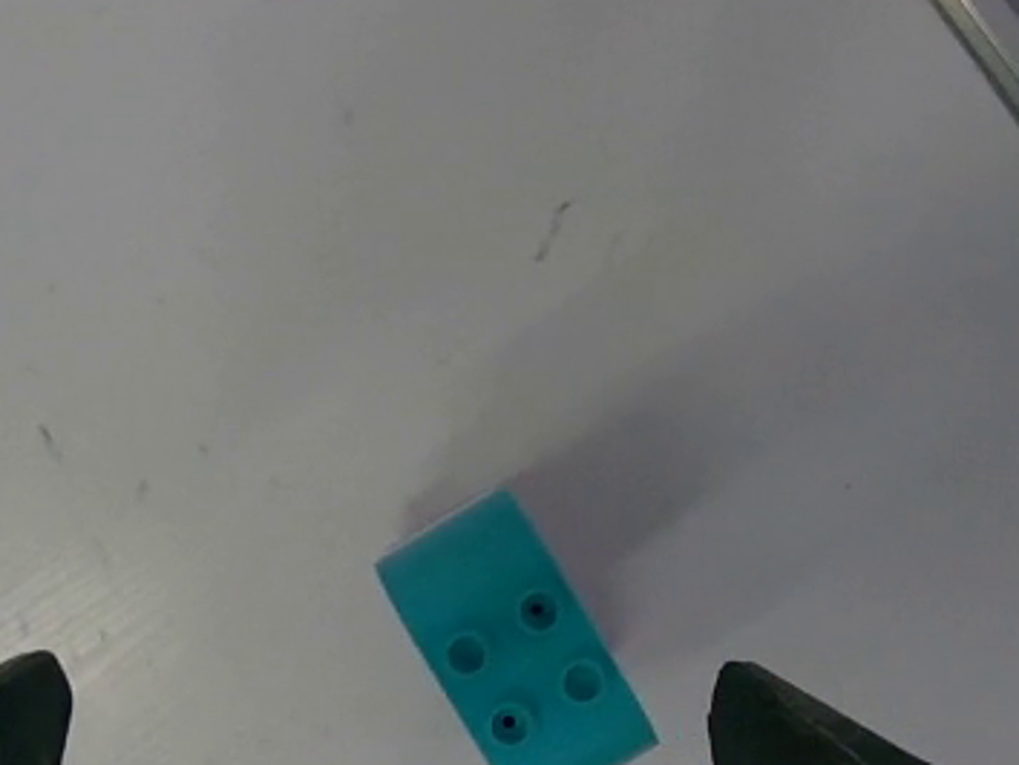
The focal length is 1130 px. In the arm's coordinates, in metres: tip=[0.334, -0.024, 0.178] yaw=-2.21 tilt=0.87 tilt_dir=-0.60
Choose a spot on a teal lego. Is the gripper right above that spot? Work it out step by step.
Teal lego: at (487, 605)
Spot straight below the gripper: (418, 639)
Gap right in the picture: about 0.014 m
Gap up in the picture: about 0.008 m
Picture right, in the arm's axes = (cos(yaw), sin(yaw)) = (cos(-2.21), sin(-2.21)) = (-0.597, -0.803)
Picture up, in the arm's axes = (-sin(yaw), cos(yaw)) = (0.803, -0.597)
Move = gap right * picture right + gap up * picture up = 0.014 * (-0.597, -0.803) + 0.008 * (0.803, -0.597) = (-0.002, -0.016) m
New position = tip + move = (0.334, -0.024) + (-0.002, -0.016) = (0.332, -0.040) m
Length of the move = sqrt((-0.002)^2 + (-0.016)^2) = 0.016 m
Lined up (within 0.02 m)? 0.016 < 0.02, so yes
